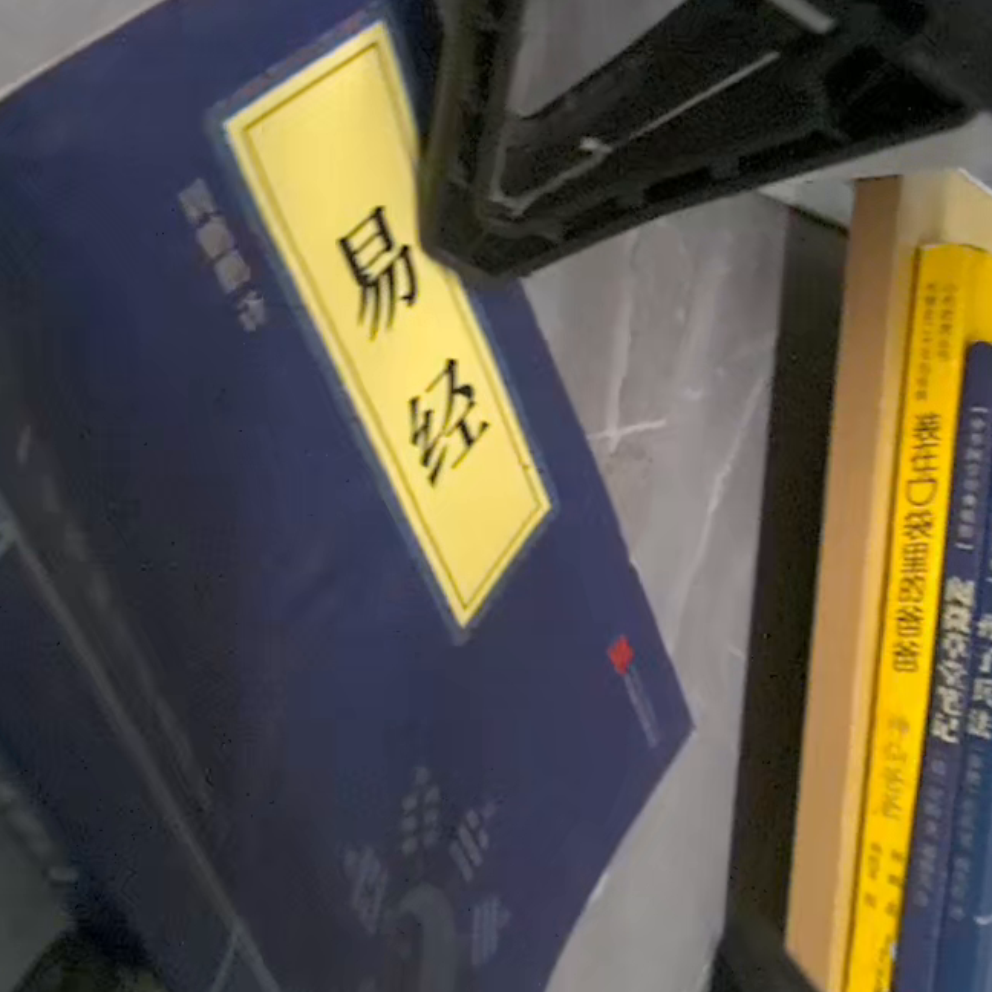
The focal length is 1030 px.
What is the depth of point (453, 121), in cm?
15.2
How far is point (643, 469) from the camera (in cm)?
23.8
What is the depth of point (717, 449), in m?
0.263
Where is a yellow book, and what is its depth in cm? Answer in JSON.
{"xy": [983, 302], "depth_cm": 24.9}
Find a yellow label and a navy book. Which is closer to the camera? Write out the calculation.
Yellow label: at (320, 141), depth ≈ 15.1 cm
Navy book: at (911, 991), depth ≈ 23.7 cm
Comparison: 15.1 < 23.7
Closer: yellow label
